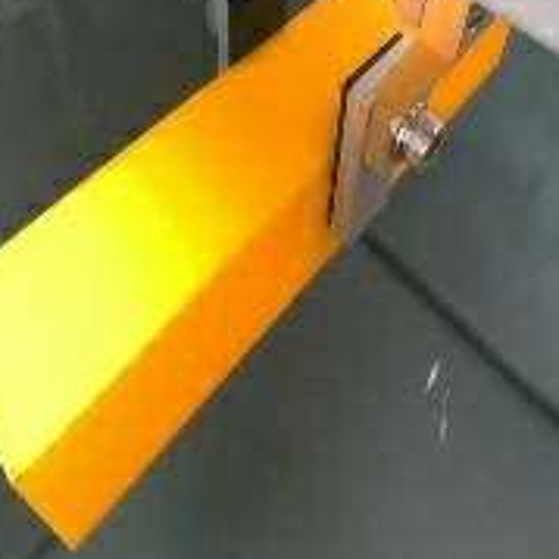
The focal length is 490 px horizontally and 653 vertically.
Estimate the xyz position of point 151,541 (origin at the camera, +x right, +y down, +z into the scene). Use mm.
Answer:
(-79, 121, 303)

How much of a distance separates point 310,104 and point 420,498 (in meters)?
0.241

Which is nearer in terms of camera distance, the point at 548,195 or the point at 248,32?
the point at 248,32

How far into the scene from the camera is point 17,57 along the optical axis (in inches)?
10.69

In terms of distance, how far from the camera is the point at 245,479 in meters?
0.322

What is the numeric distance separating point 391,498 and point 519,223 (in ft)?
0.560

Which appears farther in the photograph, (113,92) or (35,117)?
(113,92)

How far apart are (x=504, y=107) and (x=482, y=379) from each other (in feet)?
0.484

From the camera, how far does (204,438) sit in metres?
0.333

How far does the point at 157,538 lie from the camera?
0.304 m

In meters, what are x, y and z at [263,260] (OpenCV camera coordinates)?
(-0.004, -0.004, 0.129)

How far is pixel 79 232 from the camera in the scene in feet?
0.382

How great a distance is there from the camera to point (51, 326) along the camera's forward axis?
105 millimetres

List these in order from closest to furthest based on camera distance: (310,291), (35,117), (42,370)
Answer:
(42,370) → (35,117) → (310,291)

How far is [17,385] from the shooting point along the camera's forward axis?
99mm

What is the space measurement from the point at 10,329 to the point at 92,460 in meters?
0.028

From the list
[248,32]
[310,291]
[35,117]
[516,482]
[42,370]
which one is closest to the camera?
[42,370]

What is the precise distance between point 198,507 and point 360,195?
0.231 meters

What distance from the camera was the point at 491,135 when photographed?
354 mm

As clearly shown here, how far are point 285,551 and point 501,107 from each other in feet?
0.892

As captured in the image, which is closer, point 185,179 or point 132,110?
point 185,179

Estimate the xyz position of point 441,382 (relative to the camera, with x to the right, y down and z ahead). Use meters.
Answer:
(0.116, 0.055, 0.355)

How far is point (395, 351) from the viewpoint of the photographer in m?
0.365
